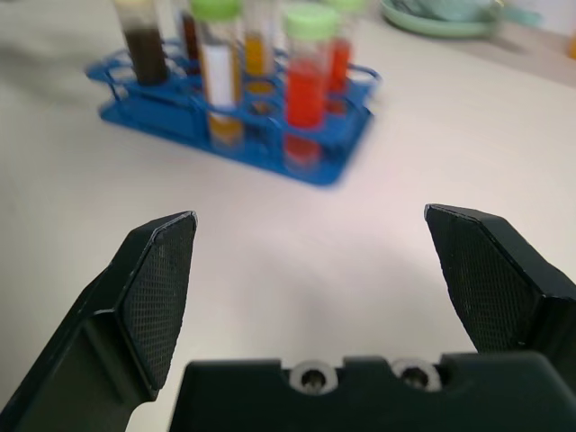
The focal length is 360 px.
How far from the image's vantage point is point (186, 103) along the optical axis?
29.1cm

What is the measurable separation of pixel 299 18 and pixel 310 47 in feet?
0.06

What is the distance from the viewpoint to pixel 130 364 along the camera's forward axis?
0.07m

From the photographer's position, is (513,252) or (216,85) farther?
(216,85)

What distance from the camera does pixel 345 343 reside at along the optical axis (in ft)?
0.62

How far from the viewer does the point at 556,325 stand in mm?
60

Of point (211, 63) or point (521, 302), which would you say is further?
point (211, 63)

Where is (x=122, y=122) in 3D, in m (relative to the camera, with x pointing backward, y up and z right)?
(-0.333, 0.088, -0.151)

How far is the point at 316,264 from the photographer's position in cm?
22.5

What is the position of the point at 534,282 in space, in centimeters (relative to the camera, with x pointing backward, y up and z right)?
(-6.2, -1.2, 4.4)

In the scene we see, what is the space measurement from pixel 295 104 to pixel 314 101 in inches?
0.53

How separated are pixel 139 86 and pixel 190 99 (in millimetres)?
57

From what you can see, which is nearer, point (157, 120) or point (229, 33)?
point (229, 33)

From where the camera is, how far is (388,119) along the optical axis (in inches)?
13.84

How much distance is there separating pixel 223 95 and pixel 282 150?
62 mm

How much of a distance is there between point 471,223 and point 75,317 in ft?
0.27

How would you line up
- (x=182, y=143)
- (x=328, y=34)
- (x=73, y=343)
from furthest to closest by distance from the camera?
(x=182, y=143) > (x=328, y=34) > (x=73, y=343)

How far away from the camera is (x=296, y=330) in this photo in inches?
7.64

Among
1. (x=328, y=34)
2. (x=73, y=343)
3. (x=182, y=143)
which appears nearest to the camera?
(x=73, y=343)

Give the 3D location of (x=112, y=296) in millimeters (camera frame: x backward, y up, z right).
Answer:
(-62, -14, -30)

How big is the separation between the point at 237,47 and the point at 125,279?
24.0cm

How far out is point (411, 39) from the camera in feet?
1.69

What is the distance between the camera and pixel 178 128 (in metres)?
0.32
